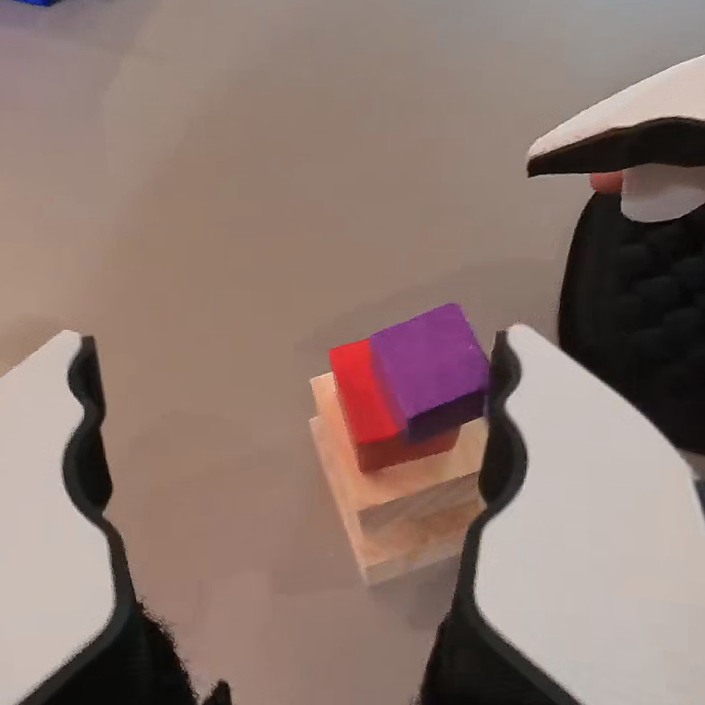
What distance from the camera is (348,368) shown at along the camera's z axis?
0.166m

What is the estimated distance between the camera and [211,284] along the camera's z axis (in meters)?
0.309

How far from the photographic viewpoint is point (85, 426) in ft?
0.318

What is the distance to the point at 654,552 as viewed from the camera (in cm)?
8.1

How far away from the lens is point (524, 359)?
0.377 feet

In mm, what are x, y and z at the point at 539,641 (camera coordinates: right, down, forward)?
(18, 28, 70)

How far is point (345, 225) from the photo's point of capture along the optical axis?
31.9cm

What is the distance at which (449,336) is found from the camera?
15.3cm

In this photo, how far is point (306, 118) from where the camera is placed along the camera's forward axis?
34.5 centimetres

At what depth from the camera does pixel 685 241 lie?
0.940 feet
